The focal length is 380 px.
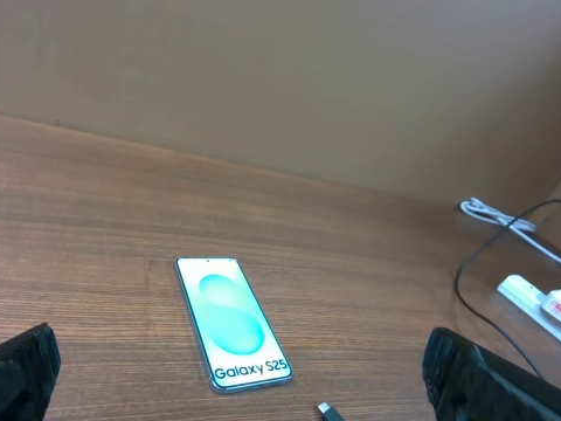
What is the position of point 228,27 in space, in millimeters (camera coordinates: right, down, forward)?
(-75, -262, 536)

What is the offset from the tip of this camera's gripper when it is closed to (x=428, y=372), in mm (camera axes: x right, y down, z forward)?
(46, 7, 3)

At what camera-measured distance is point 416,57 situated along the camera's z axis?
0.661 m

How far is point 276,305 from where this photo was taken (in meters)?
0.385

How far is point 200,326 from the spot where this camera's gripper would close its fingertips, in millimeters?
235

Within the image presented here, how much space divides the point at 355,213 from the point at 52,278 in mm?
487

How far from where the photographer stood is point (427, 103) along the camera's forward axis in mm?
722

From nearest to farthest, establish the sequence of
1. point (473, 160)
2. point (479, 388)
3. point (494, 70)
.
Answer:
point (479, 388) < point (494, 70) < point (473, 160)

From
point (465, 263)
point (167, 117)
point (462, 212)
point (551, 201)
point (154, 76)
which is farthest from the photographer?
point (551, 201)

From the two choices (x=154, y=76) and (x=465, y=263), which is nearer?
(x=154, y=76)

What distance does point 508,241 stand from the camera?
84.6 cm

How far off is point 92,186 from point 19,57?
21.3 centimetres

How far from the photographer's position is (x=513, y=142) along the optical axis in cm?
85.2

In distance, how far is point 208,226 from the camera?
0.460m

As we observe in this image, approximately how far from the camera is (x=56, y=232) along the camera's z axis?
13.74 inches

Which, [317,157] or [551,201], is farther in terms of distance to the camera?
[551,201]

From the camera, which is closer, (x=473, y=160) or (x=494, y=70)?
(x=494, y=70)

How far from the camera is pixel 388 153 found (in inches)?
29.90

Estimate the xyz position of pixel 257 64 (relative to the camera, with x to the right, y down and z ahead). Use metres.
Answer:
(-0.036, -0.223, 0.579)

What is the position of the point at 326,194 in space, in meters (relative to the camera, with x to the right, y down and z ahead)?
(0.080, -0.028, 0.688)

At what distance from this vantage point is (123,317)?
299 millimetres

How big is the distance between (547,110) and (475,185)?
0.199 metres

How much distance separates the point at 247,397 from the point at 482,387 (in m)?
0.242

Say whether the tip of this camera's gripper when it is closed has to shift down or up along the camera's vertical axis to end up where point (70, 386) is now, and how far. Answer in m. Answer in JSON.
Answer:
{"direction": "down", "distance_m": 0.082}

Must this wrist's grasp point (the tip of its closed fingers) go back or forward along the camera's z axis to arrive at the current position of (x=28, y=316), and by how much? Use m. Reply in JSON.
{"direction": "forward", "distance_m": 0.170}

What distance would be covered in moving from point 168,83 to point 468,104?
561mm

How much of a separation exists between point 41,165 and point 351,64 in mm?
485
